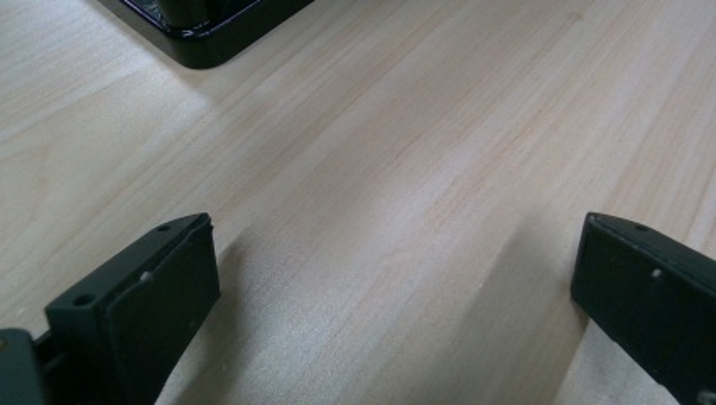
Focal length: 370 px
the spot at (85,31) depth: 14.0 cm.
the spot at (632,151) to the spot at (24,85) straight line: 20.9 cm.
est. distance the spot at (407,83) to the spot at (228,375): 10.7 cm.
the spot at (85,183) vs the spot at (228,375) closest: The spot at (228,375).
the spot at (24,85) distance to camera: 12.8 cm.
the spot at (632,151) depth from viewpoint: 12.0 cm.
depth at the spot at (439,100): 12.8 cm.
